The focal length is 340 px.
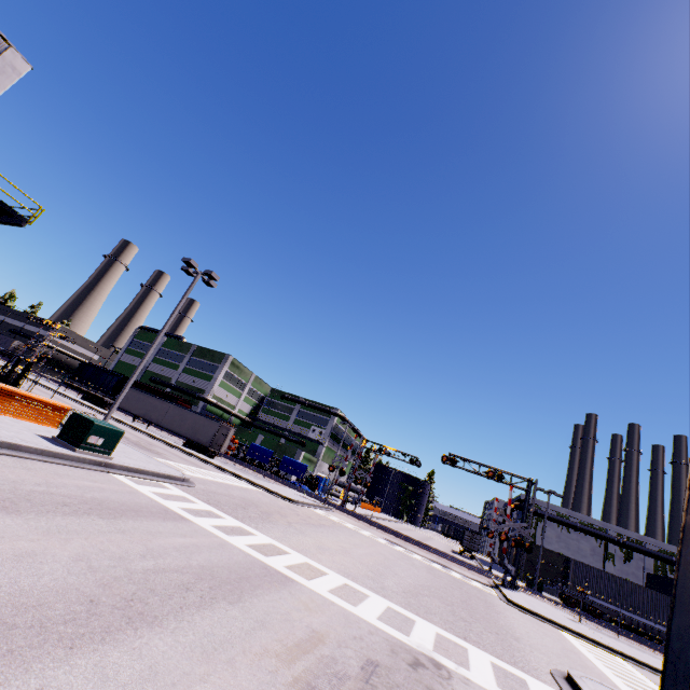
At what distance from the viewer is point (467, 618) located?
12.6m

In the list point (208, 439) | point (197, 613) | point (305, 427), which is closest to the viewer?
point (197, 613)

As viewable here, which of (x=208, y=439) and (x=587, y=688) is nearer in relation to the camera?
(x=587, y=688)

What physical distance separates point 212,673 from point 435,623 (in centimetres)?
852

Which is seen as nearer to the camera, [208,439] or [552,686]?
[552,686]

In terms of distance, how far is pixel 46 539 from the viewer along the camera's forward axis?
575 cm

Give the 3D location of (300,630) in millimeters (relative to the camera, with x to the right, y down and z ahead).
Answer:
(-814, 5189, 6277)

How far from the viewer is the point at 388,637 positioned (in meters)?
7.66

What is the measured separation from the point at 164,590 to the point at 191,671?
1980mm

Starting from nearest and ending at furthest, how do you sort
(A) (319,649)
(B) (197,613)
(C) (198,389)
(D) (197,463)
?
(B) (197,613)
(A) (319,649)
(D) (197,463)
(C) (198,389)

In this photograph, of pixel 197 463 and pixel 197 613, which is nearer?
pixel 197 613

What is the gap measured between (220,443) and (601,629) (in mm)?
35213

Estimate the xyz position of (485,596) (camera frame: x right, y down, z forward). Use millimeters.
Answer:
(8073, 14446, 19797)

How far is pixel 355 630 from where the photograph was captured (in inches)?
288

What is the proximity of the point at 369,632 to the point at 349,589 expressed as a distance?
2.81 m

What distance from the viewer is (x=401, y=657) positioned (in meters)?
6.93

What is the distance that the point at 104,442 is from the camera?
497 inches

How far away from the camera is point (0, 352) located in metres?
70.7

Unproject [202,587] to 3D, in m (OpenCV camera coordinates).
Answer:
(-2.64, 4.47, 6.37)

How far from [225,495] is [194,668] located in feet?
47.7

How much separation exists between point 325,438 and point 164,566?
59876 mm

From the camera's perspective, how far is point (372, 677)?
5.66 meters

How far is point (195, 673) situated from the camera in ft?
13.4
